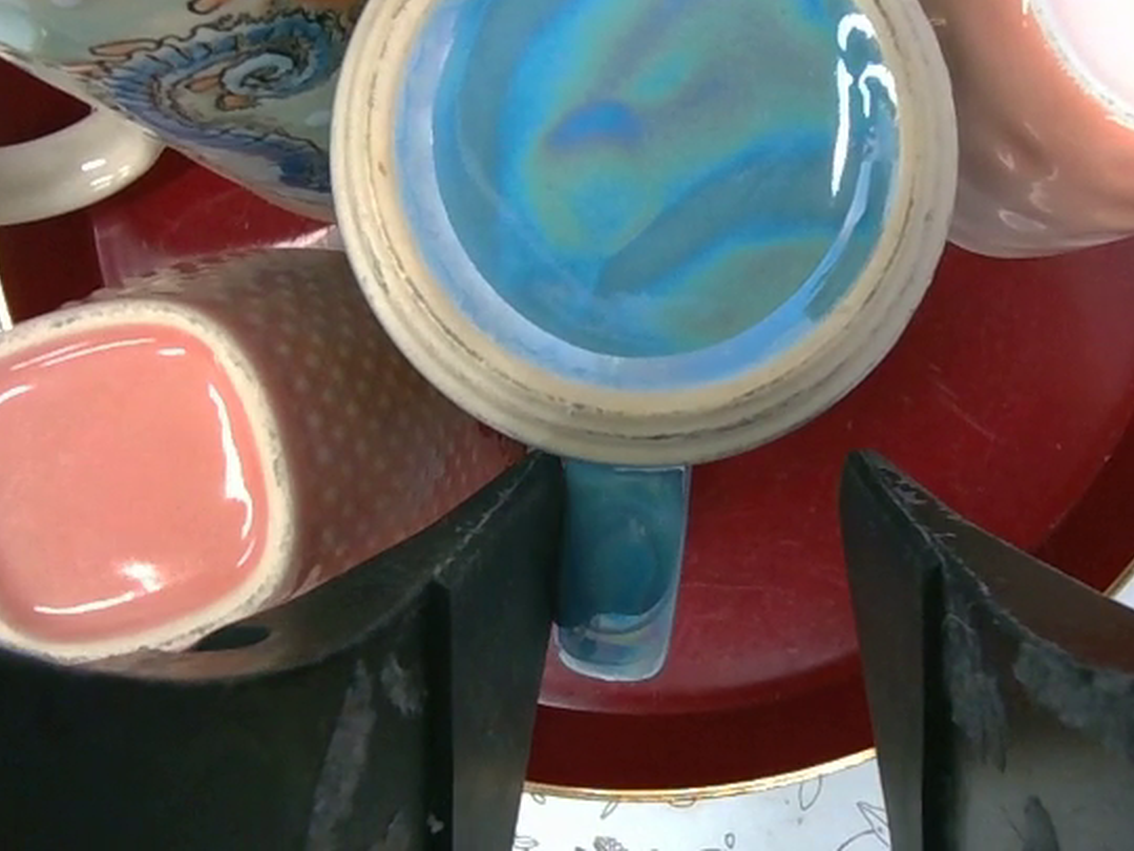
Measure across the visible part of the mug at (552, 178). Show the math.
Physical size ≈ 7.9 cm
Opposite edges: (355, 37), (848, 391)
Size in pixels = √((848 - 355)² + (391 - 37)²) = 607 px
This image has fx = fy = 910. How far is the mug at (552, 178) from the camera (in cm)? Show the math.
Depth = focal length · physical size / size in pixels = 910 · 7.9 / 607 = 11.8 cm
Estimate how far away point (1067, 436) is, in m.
0.23
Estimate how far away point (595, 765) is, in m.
0.21
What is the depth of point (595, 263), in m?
0.12
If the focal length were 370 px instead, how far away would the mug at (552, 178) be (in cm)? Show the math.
Depth = focal length · physical size / size in pixels = 370 · 7.9 / 607 = 4.8 cm
